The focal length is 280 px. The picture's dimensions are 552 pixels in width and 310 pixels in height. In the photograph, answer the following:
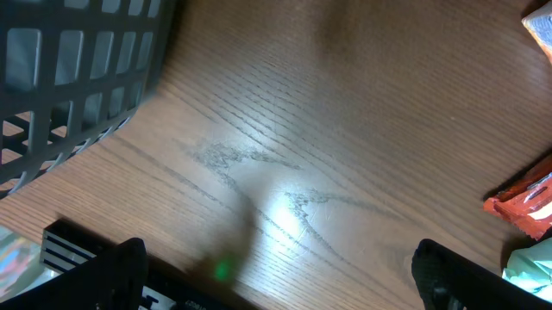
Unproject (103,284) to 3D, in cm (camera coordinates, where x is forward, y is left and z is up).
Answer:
(7.5, 4.7, -3.5)

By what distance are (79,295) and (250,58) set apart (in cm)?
20.4

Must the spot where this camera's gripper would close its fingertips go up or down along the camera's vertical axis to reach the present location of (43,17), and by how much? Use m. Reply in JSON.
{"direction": "up", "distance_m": 0.087}

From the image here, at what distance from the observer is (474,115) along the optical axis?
0.220 meters

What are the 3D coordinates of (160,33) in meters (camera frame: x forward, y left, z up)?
(0.211, 0.089, 0.093)

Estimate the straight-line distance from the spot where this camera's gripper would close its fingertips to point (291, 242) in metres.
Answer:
0.205

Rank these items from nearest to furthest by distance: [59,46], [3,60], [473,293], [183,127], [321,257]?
[473,293] → [3,60] → [59,46] → [183,127] → [321,257]

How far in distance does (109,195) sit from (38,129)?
20.5 cm

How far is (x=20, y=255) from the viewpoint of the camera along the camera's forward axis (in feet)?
1.213

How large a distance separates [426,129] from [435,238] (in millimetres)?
108

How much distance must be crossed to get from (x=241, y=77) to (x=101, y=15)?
118 mm

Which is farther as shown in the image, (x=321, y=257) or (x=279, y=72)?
(x=321, y=257)

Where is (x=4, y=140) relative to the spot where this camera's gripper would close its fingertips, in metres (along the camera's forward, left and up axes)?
(0.024, 0.117, 0.040)

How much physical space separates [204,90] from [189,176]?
8.9 centimetres

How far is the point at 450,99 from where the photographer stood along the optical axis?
21.9cm

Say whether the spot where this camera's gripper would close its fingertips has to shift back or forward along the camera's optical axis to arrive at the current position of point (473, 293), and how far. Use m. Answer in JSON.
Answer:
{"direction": "back", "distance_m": 0.029}

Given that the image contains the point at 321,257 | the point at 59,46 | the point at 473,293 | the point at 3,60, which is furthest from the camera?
the point at 321,257

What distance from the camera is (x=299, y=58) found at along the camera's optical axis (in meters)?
0.227

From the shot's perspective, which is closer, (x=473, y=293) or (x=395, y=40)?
(x=473, y=293)

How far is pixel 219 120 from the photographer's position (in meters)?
0.258

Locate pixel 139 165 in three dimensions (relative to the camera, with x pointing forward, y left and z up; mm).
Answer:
(290, 144, -11)

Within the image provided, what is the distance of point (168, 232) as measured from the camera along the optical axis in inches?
12.42

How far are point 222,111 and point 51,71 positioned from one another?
0.141 meters

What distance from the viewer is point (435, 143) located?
0.232 m

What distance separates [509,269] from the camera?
9.38 inches

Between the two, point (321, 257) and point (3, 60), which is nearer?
point (3, 60)

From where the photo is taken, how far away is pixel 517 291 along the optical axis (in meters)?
0.060
